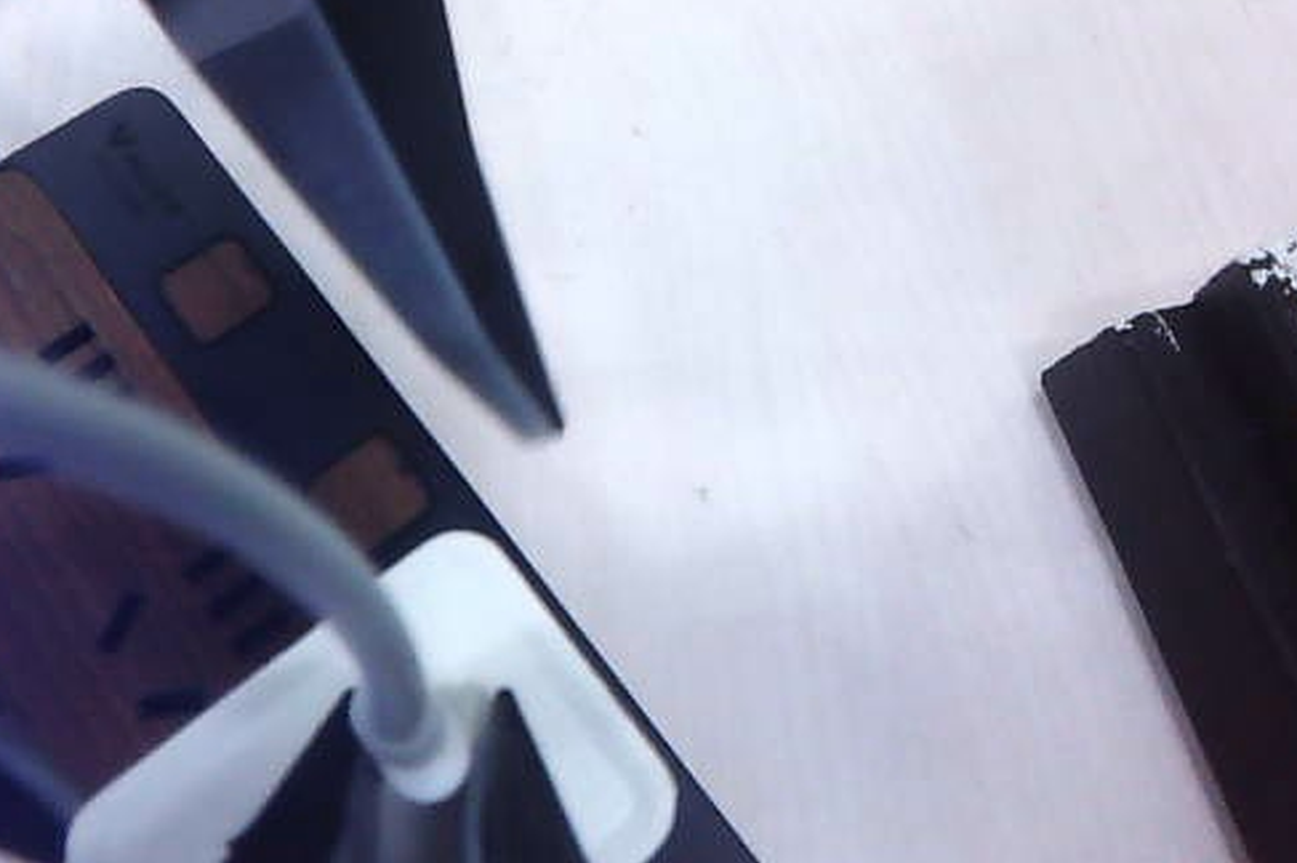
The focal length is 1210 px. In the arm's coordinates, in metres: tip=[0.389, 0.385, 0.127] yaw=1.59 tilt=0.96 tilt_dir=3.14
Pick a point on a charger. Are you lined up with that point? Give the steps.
Charger: at (472, 723)
Where the gripper would land if it went straight down: (424, 736)
Gap right in the picture ≈ 0.003 m
Gap up in the picture ≈ 0.001 m
Picture right, in the arm's axes = (cos(yaw), sin(yaw)) = (cos(1.59), sin(1.59)) = (-0.019, 1.000)
Picture up, in the arm's axes = (-sin(yaw), cos(yaw)) = (-1.000, -0.019)
Move = gap right × picture right + gap up × picture up = 0.003 × (-0.019, 1.000) + 0.001 × (-1.000, -0.019) = (-0.001, 0.003) m
Target = tip + move = (0.389, 0.385) + (-0.001, 0.003) = (0.388, 0.388) m
Length of the move = √((-0.001)² + 0.003²) = 0.003 m
Lined up (within 0.02 m)? 0.003 < 0.02, so yes
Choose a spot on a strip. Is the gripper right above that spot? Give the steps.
Strip: at (70, 547)
Where the gripper would land if it went straight down: (424, 736)
Gap right in the picture ≈ -0.055 m
Gap up in the picture ≈ 0.026 m
Picture right, in the arm's axes = (cos(yaw), sin(yaw)) = (cos(1.59), sin(1.59)) = (-0.019, 1.000)
Picture up, in the arm's axes = (-sin(yaw), cos(yaw)) = (-1.000, -0.019)
Move = gap right × picture right + gap up × picture up = -0.055 × (-0.019, 1.000) + 0.026 × (-1.000, -0.019) = (-0.025, -0.055) m
Target = tip + move = (0.389, 0.385) + (-0.025, -0.055) = (0.364, 0.330) m
Length of the move = √((-0.025)² + (-0.055)²) = 0.060 m
Lined up (within 0.02 m)? 0.060 ≥ 0.02, so no
